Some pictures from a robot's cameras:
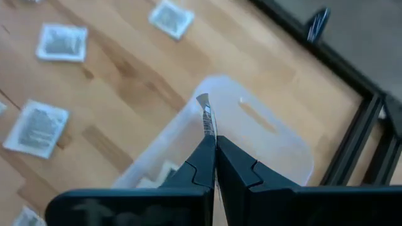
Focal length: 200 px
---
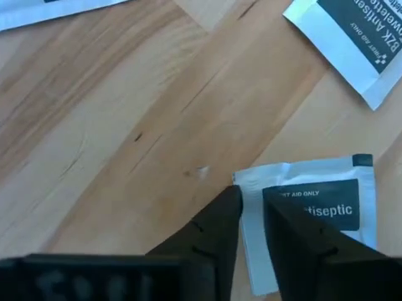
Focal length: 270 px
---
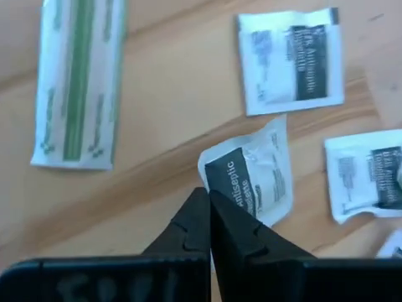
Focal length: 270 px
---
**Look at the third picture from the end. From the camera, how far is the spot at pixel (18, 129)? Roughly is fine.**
23 centimetres.

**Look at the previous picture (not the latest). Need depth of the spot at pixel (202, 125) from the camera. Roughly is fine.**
11 centimetres.

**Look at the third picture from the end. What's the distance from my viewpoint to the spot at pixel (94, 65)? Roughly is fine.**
27 centimetres.

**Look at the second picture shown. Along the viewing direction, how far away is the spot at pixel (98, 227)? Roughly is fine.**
11 centimetres.

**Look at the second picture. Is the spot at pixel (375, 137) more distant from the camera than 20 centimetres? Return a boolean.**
False

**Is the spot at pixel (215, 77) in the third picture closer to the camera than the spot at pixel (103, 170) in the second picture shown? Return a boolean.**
False

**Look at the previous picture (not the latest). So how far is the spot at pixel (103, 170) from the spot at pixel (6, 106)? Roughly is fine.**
4 centimetres.

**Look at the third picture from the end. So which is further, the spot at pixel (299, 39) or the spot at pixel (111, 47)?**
The spot at pixel (299, 39).

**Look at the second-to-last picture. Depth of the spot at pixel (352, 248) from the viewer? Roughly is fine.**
6 centimetres.

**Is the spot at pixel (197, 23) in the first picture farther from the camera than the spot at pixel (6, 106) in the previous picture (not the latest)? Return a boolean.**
True

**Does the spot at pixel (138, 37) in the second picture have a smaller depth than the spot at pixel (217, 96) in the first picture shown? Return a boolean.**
True

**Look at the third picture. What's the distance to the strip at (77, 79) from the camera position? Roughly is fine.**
11 centimetres.

